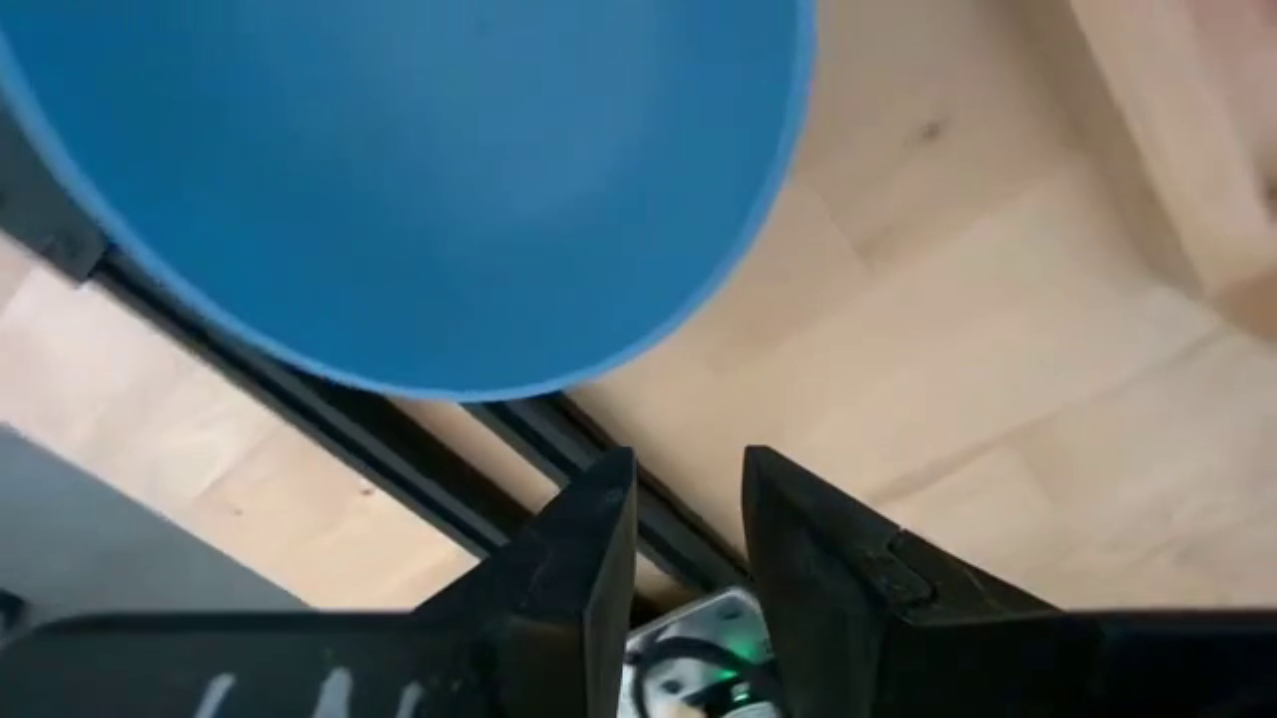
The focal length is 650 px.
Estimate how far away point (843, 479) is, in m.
0.257
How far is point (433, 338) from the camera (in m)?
0.152
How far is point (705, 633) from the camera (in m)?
0.274
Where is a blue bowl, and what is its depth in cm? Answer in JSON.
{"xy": [441, 188], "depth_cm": 17.0}
